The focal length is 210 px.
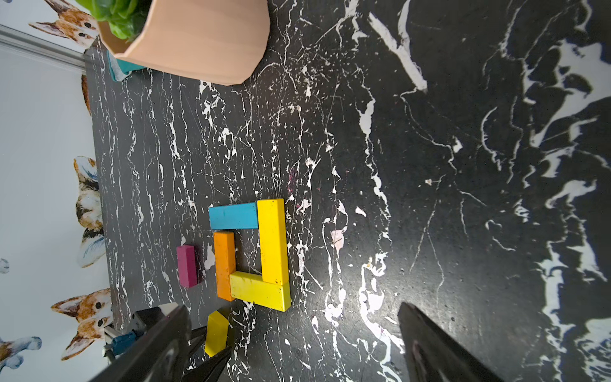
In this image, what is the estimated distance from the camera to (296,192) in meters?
0.239

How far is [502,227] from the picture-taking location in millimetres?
149

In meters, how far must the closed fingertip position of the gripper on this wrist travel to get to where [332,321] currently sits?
0.154

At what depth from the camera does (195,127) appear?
1.091ft

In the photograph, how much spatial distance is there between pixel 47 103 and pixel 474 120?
0.898 metres

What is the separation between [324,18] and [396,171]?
15.6cm

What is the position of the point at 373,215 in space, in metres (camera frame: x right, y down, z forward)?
(0.070, 0.019, 0.196)

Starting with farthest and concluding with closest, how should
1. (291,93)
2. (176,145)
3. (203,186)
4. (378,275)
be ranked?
(176,145), (203,186), (291,93), (378,275)

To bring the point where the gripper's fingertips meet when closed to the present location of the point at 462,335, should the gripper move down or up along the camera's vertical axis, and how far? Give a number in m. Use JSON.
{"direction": "down", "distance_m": 0.052}

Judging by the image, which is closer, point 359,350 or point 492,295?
point 492,295

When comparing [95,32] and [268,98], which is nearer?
[268,98]

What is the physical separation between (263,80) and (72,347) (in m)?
0.851

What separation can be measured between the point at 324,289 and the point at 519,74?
223mm

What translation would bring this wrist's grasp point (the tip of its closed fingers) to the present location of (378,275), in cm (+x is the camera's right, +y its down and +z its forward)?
(7.5, 1.9, 10.2)

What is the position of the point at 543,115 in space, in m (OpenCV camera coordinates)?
(0.156, -0.046, 0.135)

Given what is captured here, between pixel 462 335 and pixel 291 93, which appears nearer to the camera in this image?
pixel 462 335

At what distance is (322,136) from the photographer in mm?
218

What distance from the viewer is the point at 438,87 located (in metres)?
0.163

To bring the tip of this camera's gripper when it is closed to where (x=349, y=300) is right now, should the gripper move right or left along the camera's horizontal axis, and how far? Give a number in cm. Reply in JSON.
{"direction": "right", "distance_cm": 5.2}

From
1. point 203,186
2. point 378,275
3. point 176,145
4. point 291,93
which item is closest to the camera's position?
point 378,275

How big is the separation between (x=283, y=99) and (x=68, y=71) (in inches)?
29.59

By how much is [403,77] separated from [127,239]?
62.1 centimetres

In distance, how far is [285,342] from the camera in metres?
0.262

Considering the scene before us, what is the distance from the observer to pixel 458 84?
0.514ft

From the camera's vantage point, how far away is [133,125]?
0.448 meters

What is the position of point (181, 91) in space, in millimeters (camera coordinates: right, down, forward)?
(-186, -155, 346)

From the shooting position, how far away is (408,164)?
0.582 feet
